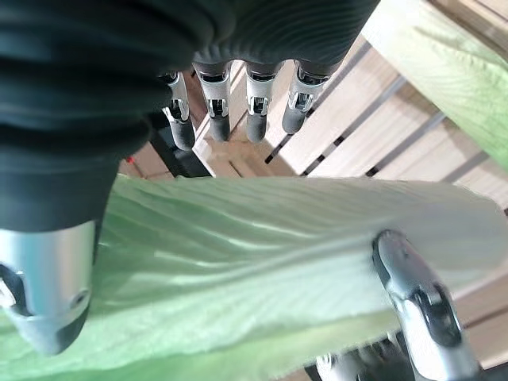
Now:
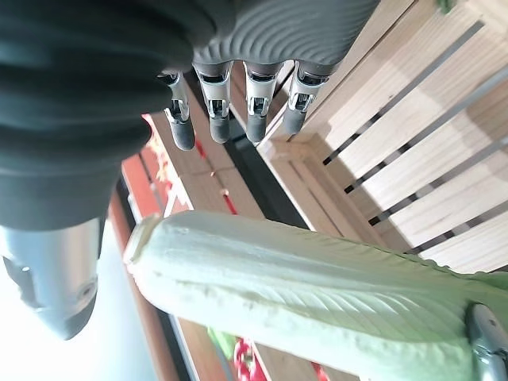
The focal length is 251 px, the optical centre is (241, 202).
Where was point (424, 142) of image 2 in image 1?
[356, 133]
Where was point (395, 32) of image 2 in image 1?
hidden
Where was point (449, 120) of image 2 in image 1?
[377, 109]
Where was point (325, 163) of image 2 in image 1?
[267, 162]
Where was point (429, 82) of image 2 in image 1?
[355, 73]
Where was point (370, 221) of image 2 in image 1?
hidden
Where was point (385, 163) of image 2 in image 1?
[323, 156]
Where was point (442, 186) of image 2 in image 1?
[377, 174]
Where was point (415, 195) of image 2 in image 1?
hidden
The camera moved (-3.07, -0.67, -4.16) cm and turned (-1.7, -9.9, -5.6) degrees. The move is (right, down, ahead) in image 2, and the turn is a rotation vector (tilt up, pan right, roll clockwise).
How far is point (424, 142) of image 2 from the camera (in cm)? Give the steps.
In image 1: (356, 133)
Lens distortion: small
Without the rotation = (356, 133) rotated by (1.7, 9.9, 5.6) degrees = (423, 132)
Shift in y = 132 - 142 = -10 px
Pixels from centre = 132 - 202 = -70 px
Depth = (focal length * move down - pixels from centre * move ahead) / shift = (251 * (-0.67) - (-70) * (-4.16)) / (-10) = (-168.17 - 291.2) / (-10) = -459.37 / (-10) = 45.9 cm
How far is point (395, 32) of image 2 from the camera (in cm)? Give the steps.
In image 1: hidden, so can't triangulate
Depth by eye ≈ 36.0 cm
